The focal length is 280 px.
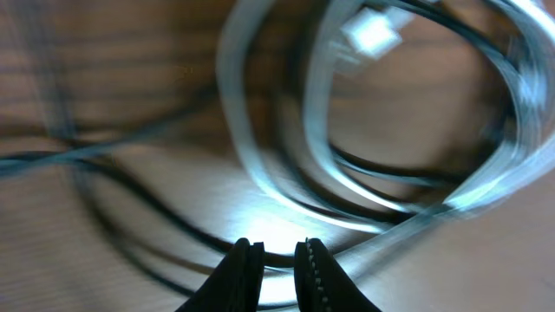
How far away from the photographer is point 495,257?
15.8 centimetres

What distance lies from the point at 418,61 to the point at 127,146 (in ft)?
0.445

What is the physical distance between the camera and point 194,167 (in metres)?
0.129

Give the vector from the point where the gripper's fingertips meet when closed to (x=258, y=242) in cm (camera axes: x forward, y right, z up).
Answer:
(4.5, -0.9, -0.9)

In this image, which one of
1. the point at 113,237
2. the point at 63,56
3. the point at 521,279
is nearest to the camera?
the point at 63,56

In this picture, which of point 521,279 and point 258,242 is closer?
point 258,242

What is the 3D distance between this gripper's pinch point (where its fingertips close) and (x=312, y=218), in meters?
0.048

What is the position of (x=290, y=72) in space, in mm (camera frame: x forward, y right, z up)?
(123, 5, 37)

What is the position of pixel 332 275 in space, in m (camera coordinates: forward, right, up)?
(0.068, 0.013, -0.029)

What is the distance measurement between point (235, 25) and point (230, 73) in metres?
0.019

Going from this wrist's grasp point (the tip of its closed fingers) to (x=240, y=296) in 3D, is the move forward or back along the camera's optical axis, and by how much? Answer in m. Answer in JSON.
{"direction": "back", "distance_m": 0.020}

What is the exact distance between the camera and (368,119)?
0.430 ft

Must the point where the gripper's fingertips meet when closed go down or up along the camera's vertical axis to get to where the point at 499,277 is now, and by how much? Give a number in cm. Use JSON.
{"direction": "down", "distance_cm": 3.7}

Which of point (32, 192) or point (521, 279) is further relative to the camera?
point (521, 279)

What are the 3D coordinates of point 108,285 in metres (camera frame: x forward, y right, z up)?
(0.138, -0.085, -0.064)

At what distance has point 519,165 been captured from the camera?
145mm

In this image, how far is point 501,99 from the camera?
135 millimetres

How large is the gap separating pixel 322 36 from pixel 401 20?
0.036 metres

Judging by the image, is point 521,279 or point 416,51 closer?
point 416,51

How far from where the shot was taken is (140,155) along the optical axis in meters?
0.125

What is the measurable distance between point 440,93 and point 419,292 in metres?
0.110

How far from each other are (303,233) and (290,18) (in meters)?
0.100

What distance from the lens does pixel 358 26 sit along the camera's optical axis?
0.121 meters

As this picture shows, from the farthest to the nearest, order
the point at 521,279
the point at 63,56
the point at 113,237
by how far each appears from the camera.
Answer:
the point at 521,279 → the point at 113,237 → the point at 63,56

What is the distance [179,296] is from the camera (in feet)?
0.471

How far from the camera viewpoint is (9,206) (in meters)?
0.124
